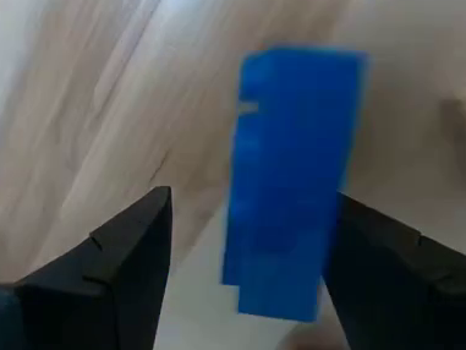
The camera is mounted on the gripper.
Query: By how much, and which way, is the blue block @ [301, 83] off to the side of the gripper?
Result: Right by 1.0 centimetres.
